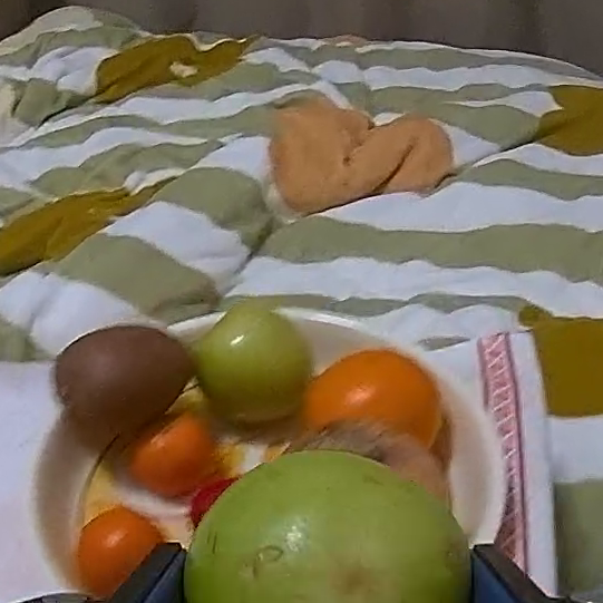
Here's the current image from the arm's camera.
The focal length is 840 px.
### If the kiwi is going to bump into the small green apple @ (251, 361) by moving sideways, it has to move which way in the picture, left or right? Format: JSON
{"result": "right"}

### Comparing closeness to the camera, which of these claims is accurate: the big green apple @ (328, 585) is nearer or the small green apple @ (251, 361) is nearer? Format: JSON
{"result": "the big green apple is nearer"}

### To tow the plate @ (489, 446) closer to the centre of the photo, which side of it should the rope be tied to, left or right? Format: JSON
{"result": "left"}

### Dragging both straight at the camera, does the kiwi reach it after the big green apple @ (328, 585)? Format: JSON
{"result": "yes"}

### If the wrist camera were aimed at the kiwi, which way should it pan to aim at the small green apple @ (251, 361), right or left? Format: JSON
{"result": "right"}

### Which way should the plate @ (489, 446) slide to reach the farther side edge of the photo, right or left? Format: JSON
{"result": "left"}

